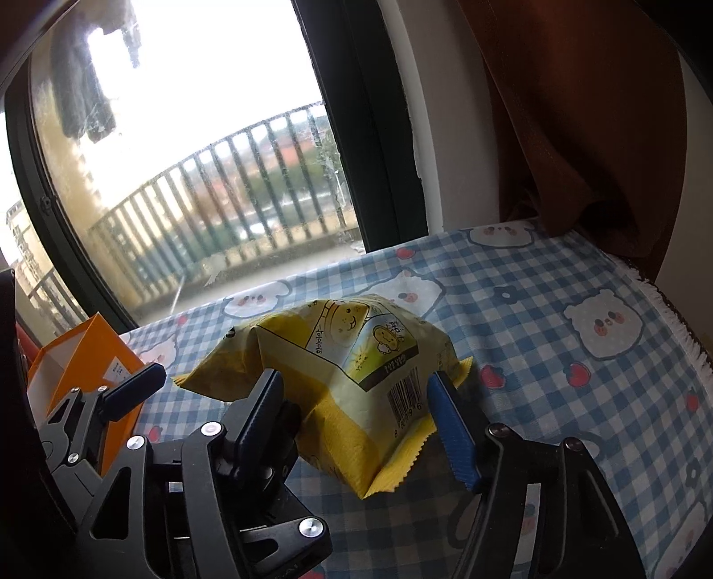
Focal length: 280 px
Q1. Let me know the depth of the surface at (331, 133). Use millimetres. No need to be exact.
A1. 408 mm

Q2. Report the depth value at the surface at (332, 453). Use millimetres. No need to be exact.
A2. 88 mm

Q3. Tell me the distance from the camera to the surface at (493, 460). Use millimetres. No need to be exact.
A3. 63 mm

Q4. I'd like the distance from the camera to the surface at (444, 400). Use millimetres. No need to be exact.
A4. 91 mm

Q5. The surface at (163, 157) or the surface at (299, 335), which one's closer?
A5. the surface at (299, 335)

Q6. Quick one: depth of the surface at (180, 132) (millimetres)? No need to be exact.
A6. 360 mm

